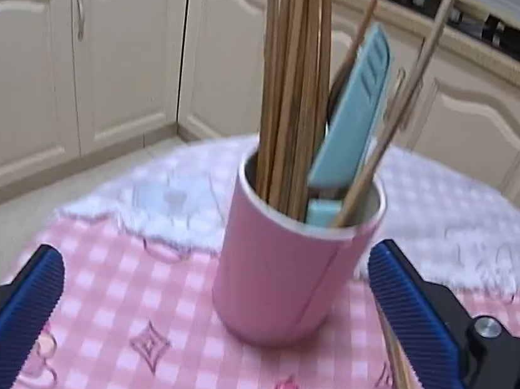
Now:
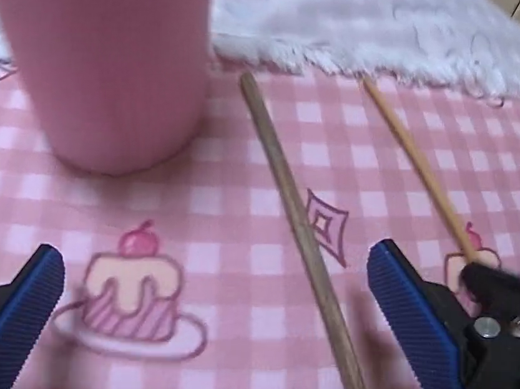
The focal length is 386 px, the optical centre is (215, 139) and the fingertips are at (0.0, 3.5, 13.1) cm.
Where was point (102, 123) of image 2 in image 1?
[284, 323]
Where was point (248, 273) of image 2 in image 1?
out of view
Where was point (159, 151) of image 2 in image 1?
[302, 335]
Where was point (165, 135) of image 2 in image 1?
[309, 326]
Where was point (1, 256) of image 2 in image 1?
out of view
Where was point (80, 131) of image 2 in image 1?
[263, 323]
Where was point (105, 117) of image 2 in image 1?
[288, 319]
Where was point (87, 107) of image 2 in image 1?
[281, 313]
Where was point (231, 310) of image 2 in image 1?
out of view
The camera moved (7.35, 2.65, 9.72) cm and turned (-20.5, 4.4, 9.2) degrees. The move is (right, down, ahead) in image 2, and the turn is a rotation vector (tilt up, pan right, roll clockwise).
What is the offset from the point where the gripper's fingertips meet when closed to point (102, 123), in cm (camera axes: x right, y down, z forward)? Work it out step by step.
Match in image 1: (284, 323)
Lens distortion: too large to triangulate
Estimated depth ≈ 13.1 cm
Right of the camera ≈ -4.0 cm
Down from the camera ≈ -0.6 cm
From the fingertips = (right, down, depth) - fingertips = (-4.0, -0.6, 13.1) - (0.0, 3.5, 13.1) = (-4.0, -4.1, 0.0) cm
Between the fingers? no
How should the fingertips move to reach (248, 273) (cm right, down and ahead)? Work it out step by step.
Match in image 1: out of view, so can't triangulate
Estimated depth ≈ 13.6 cm
Right of the camera ≈ 1.2 cm
Down from the camera ≈ 5.0 cm
From the fingertips = (right, down, depth) - fingertips = (1.2, 5.0, 13.6) - (0.0, 3.5, 13.1) = (1.2, 1.5, 0.5) cm
Between the fingers? maybe
